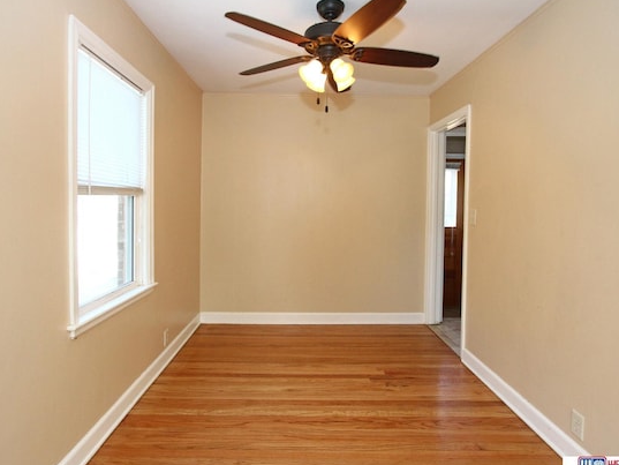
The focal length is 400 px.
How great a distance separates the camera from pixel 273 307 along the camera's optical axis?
4449 mm

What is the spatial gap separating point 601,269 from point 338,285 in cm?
275

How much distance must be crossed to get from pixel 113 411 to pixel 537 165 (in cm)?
288

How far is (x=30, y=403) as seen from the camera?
5.05 feet

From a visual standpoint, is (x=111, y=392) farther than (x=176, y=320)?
No

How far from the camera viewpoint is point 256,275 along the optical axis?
441 cm

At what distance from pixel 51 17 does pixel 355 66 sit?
2.42 metres

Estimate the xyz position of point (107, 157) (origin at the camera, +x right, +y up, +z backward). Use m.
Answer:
(-1.15, 0.43, -2.23)

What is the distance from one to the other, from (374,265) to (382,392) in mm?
1812

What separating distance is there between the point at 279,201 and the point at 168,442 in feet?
8.91

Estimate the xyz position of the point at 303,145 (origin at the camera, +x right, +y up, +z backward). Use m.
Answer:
(-0.07, 0.94, -4.38)

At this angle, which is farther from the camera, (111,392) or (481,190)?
(481,190)

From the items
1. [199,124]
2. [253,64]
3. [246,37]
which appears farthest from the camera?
[199,124]

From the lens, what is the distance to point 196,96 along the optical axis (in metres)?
4.04

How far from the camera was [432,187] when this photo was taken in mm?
4445

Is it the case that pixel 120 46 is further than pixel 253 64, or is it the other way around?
pixel 253 64

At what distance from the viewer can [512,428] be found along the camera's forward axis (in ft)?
7.99

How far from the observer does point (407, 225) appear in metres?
4.51

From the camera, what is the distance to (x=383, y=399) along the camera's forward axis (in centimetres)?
275

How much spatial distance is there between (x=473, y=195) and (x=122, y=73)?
2.69m

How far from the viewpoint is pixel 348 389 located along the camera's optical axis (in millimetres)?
2888

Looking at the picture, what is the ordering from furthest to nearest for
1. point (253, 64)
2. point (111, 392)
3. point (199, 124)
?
point (199, 124), point (253, 64), point (111, 392)

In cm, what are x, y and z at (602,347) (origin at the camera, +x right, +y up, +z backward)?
(137, -54, -195)
